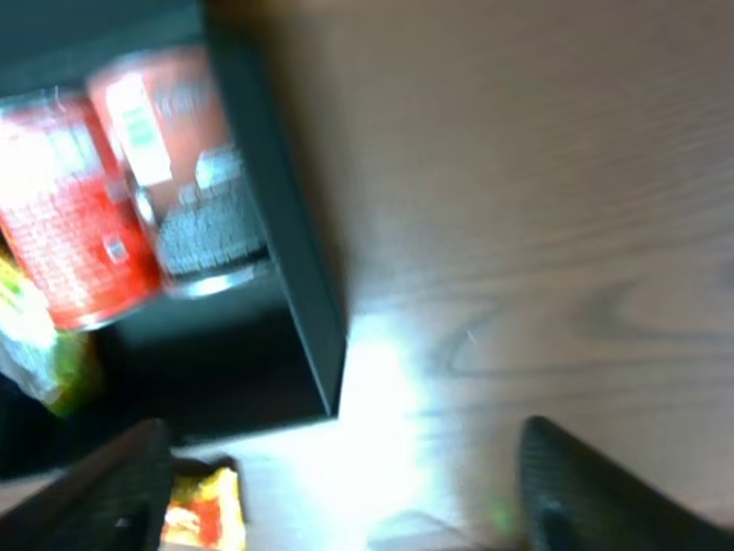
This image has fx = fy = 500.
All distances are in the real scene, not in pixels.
What's the straight distance from the point at (x=549, y=121) over to the point at (x=652, y=406)?
Answer:
0.192 m
quick q: the point at (x=650, y=35) under 0.52 m from the cam? Yes or no?
Answer:
yes
How far is the point at (x=274, y=355) located from the point at (x=83, y=518)?
Answer:
0.253 m
